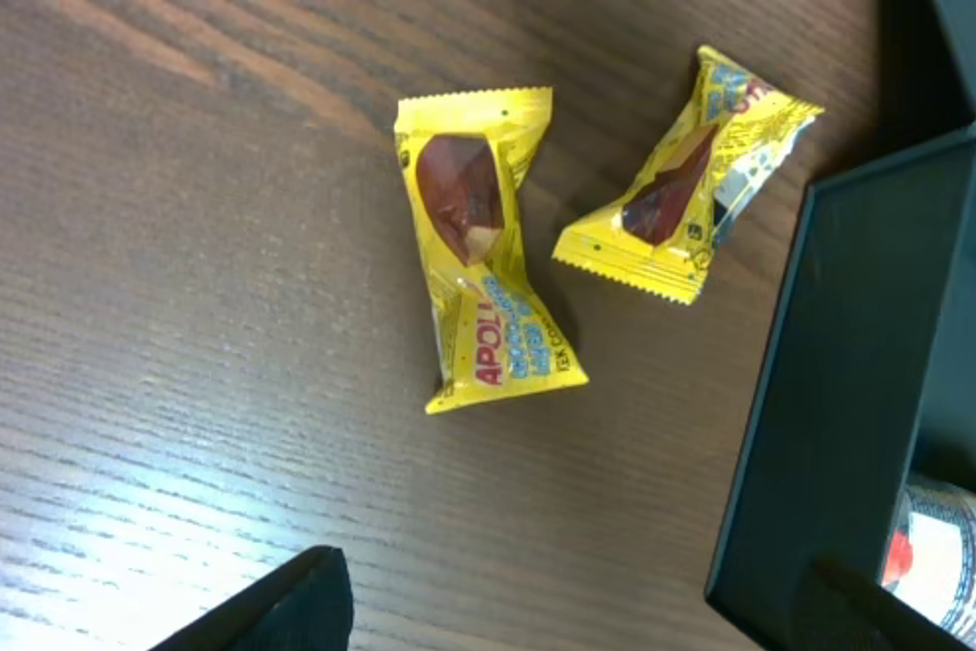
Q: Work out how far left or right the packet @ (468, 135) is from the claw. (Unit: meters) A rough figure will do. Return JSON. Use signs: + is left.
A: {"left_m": 0.03}
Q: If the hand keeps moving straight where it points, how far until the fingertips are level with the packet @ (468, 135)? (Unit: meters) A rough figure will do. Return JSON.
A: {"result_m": 0.15}
